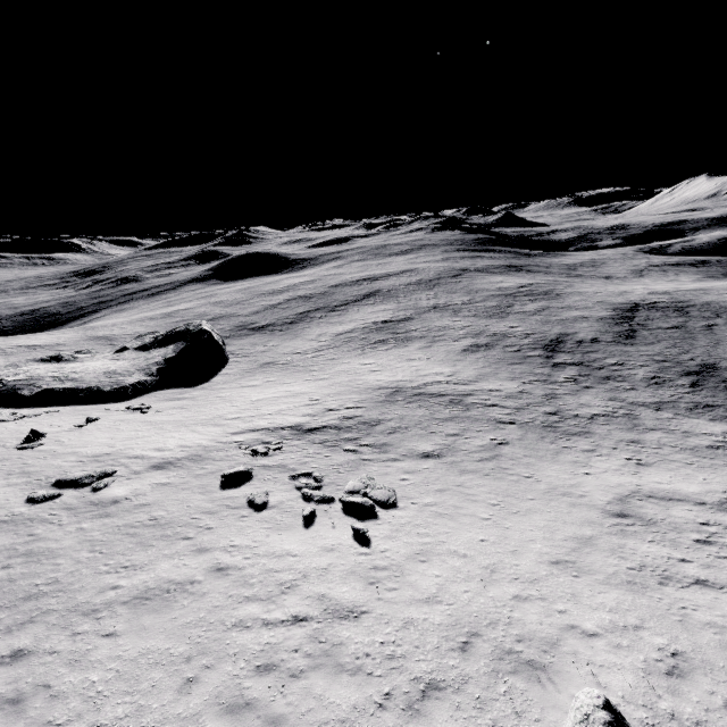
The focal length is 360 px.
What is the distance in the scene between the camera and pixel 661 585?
1052 centimetres

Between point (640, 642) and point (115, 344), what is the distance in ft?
228

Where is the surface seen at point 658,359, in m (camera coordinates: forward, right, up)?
(32.69, 26.51, 0.36)

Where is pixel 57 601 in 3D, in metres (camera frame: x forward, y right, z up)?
(9.16, -7.72, -6.00)

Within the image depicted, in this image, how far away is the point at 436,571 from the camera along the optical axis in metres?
10.5

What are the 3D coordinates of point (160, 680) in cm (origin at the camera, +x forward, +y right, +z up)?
(730, -407, -637)

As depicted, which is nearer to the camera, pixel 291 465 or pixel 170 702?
pixel 170 702

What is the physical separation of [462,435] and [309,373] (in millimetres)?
19437

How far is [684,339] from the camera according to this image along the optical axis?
36.1 meters

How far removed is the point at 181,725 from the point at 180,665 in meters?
1.22

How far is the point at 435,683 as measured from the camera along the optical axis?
7359mm

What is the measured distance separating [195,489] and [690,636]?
16.1 m

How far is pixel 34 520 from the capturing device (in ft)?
40.9

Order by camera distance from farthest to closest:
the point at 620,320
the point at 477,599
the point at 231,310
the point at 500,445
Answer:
the point at 231,310 > the point at 620,320 > the point at 500,445 > the point at 477,599

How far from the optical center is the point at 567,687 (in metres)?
7.42

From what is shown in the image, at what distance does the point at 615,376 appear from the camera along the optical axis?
30344 millimetres

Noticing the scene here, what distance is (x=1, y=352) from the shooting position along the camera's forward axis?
5334cm

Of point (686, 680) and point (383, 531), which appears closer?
point (686, 680)

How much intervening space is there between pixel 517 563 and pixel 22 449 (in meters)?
23.1

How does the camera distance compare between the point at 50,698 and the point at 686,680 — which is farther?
the point at 686,680

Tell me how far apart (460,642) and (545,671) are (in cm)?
176

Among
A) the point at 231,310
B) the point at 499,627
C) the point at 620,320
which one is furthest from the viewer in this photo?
the point at 231,310

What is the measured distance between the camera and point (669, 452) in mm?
19594
